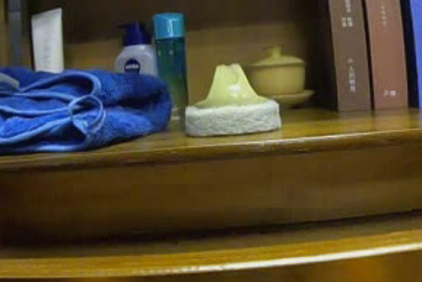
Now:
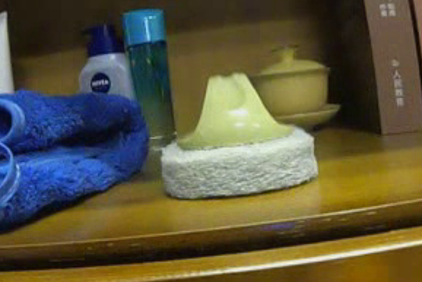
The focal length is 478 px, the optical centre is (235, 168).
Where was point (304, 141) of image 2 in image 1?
[272, 105]
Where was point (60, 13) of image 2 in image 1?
[100, 10]
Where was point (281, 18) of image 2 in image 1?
[272, 21]
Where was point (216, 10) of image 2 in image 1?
[223, 14]
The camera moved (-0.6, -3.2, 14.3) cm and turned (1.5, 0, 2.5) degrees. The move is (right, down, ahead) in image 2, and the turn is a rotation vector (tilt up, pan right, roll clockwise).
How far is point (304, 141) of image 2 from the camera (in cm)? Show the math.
Match in image 1: (272, 105)
Lens distortion: too large to triangulate
Depth by eye ≈ 21.4 cm
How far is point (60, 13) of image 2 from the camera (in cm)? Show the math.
Match in image 1: (100, 10)
Lens distortion: too large to triangulate
Depth by eye ≈ 47.2 cm
